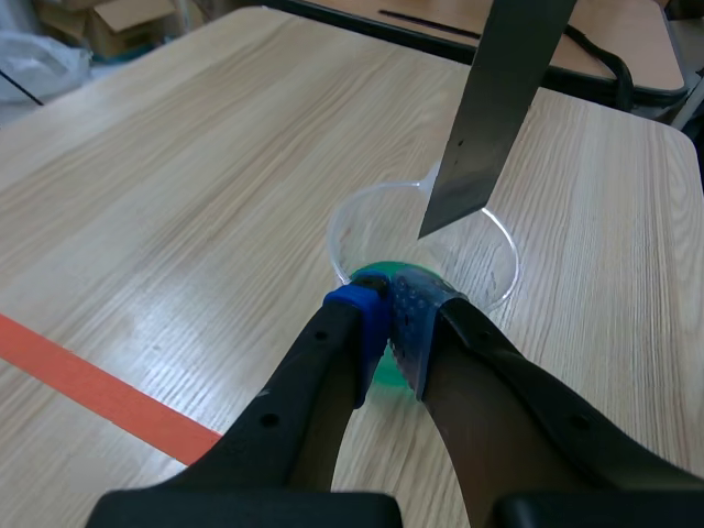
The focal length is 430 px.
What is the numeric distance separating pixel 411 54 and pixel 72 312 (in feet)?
1.598

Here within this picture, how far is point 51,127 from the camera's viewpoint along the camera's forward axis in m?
0.382

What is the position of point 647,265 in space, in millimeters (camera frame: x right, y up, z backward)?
(233, 5, -343)

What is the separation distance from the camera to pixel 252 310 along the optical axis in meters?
0.280

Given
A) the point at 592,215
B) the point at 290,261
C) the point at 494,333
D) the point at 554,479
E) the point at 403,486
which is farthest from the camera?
the point at 592,215

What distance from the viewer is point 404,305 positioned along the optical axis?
120mm

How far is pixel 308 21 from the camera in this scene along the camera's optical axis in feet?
1.941

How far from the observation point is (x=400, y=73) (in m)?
0.517

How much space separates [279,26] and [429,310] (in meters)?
0.587

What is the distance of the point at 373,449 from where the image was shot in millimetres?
230

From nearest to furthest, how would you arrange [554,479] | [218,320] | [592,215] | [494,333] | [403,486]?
1. [554,479]
2. [494,333]
3. [403,486]
4. [218,320]
5. [592,215]

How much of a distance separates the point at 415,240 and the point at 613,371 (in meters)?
0.153

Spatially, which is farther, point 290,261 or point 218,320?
point 290,261

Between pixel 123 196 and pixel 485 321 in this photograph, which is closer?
pixel 485 321

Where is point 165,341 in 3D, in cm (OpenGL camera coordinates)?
(-11.5, -4.2, -26.0)

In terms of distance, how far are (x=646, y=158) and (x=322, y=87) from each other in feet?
1.152

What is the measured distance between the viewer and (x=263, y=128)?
1.360 feet

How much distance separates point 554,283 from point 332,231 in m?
0.192

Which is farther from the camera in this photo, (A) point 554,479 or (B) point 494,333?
(B) point 494,333

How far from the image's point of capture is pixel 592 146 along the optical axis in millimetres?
449

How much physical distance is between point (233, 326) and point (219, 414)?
0.057 m

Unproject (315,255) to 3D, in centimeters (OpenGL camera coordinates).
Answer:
(-3.0, 1.2, -31.5)

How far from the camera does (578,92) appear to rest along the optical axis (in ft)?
1.835
